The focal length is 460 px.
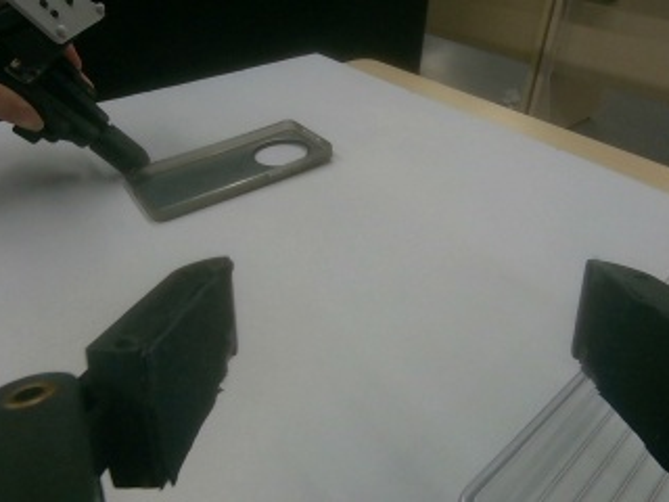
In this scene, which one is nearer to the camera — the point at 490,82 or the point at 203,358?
the point at 203,358

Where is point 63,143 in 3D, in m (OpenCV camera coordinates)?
(-0.255, -0.102, 0.444)

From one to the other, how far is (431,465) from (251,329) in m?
0.12

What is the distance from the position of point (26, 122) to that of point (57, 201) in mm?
70

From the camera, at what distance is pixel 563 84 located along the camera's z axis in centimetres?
175.4

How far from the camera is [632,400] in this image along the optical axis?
0.08 m

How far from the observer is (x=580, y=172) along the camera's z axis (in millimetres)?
391

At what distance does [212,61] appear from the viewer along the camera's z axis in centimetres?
106.9

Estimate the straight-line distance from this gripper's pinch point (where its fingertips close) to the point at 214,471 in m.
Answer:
0.14

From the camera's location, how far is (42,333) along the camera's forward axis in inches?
10.43

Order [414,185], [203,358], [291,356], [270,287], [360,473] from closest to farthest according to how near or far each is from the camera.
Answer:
[203,358] < [360,473] < [291,356] < [270,287] < [414,185]

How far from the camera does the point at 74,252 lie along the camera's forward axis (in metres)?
0.32

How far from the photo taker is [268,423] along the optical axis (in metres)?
0.22

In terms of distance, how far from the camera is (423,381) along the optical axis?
0.23m

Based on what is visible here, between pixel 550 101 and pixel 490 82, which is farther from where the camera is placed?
pixel 490 82

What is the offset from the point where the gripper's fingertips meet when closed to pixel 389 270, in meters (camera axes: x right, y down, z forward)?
(0.021, 0.004, 0.189)

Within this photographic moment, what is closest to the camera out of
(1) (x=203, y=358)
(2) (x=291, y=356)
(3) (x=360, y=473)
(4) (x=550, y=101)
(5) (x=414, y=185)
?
(1) (x=203, y=358)

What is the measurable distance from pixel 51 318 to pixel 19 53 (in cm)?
17.6

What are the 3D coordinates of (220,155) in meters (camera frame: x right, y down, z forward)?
(-0.104, -0.088, 0.425)

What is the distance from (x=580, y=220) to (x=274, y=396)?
0.26 metres

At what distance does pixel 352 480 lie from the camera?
19.7cm

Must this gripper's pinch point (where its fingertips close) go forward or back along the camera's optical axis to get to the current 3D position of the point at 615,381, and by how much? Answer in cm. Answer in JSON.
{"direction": "back", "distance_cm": 3.0}

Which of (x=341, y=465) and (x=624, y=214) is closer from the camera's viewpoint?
(x=341, y=465)

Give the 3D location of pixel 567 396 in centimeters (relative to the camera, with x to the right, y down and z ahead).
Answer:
(11.4, 7.1, 21.3)

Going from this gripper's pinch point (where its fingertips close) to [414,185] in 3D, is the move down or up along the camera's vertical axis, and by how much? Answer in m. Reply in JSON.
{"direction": "up", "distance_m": 0.064}

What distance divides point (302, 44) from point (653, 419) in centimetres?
129.8
